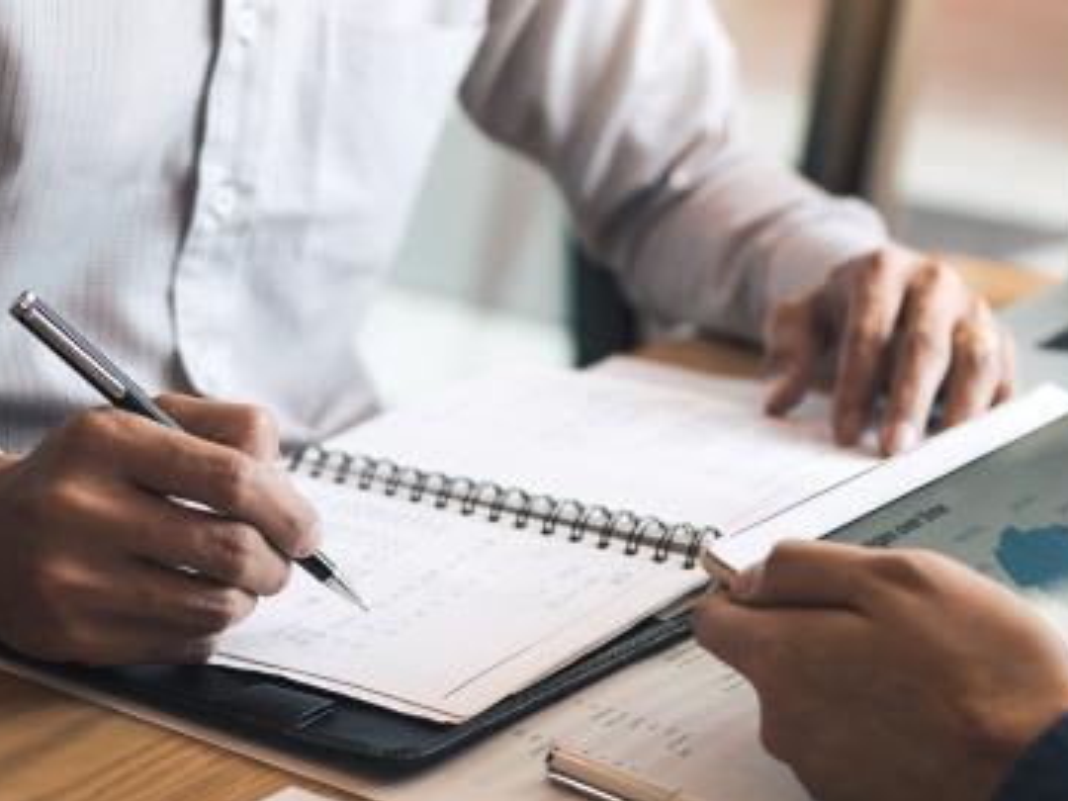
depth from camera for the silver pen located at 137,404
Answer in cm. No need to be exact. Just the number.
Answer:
88
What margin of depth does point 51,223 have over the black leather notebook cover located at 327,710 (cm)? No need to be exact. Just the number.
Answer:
24
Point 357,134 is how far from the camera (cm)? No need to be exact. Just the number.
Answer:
122
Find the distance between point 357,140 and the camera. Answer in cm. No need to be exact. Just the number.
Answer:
122
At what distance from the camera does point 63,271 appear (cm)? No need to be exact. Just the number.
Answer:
111
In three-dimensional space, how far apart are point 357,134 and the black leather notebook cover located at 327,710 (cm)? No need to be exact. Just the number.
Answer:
43
